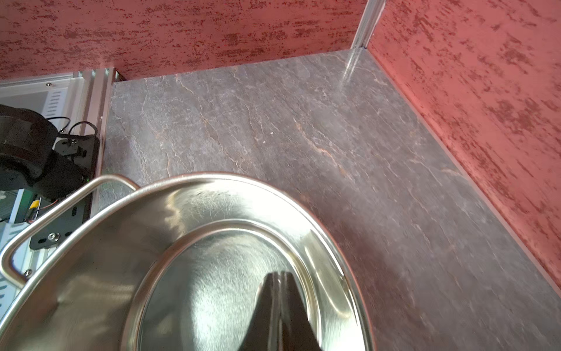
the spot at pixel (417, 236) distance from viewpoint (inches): 13.8
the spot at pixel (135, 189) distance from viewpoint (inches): 7.6
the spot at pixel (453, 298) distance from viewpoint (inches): 12.1
